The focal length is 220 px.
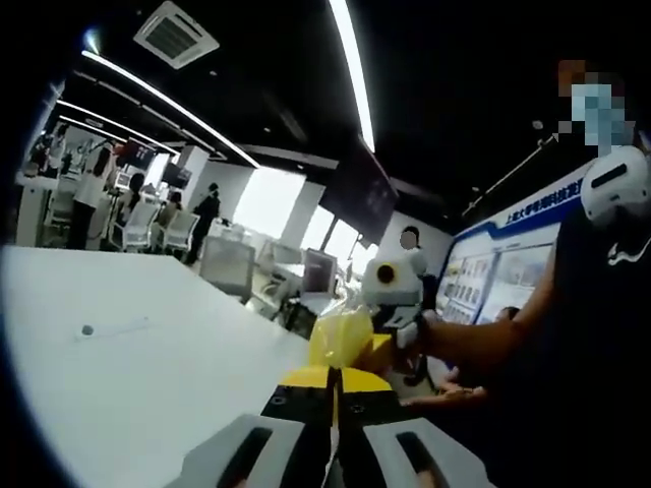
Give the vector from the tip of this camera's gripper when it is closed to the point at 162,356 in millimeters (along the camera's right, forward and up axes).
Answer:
(-382, 202, -152)

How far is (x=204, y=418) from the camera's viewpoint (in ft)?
0.837

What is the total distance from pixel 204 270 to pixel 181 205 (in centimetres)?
190.1

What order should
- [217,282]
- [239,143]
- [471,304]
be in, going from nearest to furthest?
1. [217,282]
2. [471,304]
3. [239,143]

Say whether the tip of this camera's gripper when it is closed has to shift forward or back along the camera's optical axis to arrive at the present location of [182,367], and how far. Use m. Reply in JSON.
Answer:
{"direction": "forward", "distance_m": 0.216}

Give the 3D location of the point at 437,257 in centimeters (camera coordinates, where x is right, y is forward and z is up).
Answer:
(195.9, 383.9, 13.1)

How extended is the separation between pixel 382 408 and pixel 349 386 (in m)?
0.024

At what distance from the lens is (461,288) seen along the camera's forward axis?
259.0 cm

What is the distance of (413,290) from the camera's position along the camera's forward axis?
0.871 feet

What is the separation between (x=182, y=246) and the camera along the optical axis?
7.761 feet

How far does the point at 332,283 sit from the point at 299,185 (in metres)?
3.967

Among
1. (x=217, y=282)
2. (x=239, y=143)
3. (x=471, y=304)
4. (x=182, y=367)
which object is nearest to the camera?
(x=182, y=367)

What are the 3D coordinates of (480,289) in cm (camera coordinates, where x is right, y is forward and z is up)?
(162.8, 203.0, -27.9)

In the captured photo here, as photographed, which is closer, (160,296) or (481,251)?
(160,296)

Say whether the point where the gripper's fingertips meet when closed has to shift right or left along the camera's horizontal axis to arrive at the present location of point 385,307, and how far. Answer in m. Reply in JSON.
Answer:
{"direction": "right", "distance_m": 0.067}

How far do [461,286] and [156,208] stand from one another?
3979mm

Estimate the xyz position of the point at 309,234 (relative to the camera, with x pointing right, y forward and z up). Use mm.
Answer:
(-549, 4432, 626)

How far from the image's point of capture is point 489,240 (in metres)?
2.216

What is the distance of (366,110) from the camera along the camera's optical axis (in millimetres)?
1589

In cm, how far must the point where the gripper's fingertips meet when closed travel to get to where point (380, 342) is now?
7.4

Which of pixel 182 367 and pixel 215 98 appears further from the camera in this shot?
pixel 215 98

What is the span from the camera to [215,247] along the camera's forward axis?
4.215ft

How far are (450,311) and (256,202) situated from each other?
4.459 m

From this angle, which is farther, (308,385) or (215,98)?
(215,98)

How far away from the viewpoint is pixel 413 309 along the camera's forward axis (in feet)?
0.830

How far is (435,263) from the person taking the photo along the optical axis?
12.555 feet

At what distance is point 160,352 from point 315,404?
1.597 ft
